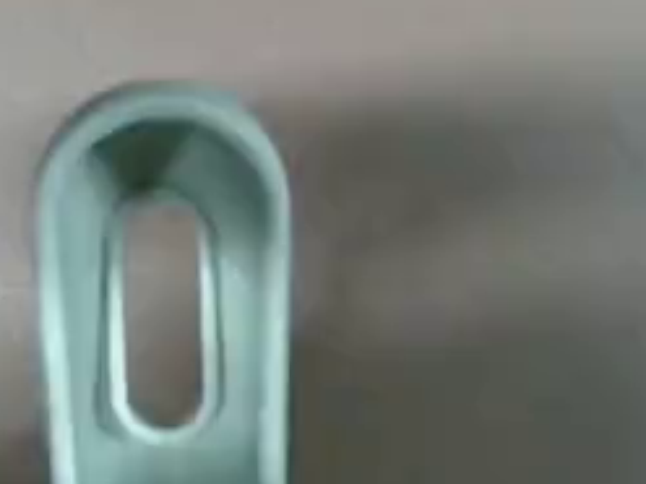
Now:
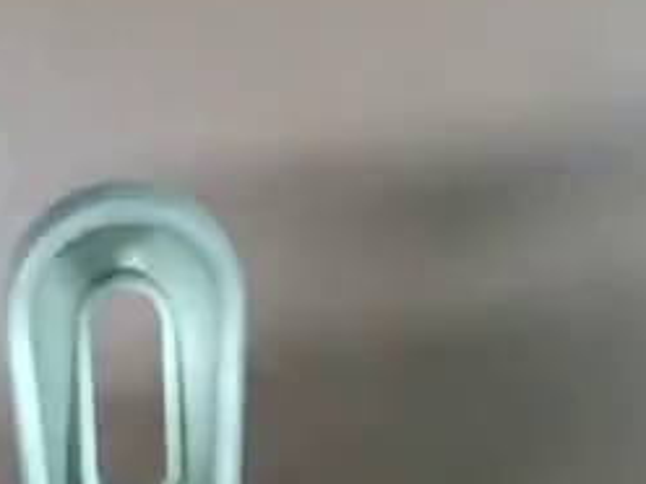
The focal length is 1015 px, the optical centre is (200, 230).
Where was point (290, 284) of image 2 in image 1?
[380, 221]
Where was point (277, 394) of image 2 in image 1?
[359, 377]
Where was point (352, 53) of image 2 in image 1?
out of view
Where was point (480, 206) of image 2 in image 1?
out of view
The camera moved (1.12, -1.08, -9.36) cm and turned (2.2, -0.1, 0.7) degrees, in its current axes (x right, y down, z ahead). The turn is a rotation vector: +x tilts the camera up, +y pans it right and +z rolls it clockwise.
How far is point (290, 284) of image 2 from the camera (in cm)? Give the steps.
Match in image 1: (380, 221)
Lens distortion: small
Corrected for the turn = (380, 221) rotated by (-2.2, 0.1, -0.7) degrees = (382, 258)
Parallax in x = 382 - 290 = 92 px
Pixels from centre = 382 - 200 = 182 px
Depth = (focal length × move right - pixels from centre × move ahead) / parallax = (1015 × 1.12 - 182 × (-9.36)) / 92 = (1136.8 - (-1703.52)) / 92 = 2840.32 / 92 = 30.9 cm
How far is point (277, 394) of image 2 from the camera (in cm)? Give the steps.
Match in image 1: (359, 377)
Lens distortion: small
Corrected for the turn = (359, 377) rotated by (-2.2, 0.1, -0.7) degrees = (364, 415)
Parallax in x = 364 - 277 = 87 px
Pixels from centre = 364 - 200 = 164 px
Depth = (focal length × move right - pixels from centre × move ahead) / parallax = (1015 × 1.12 - 164 × (-9.36)) / 87 = (1136.8 - (-1535.04)) / 87 = 2671.84 / 87 = 30.7 cm
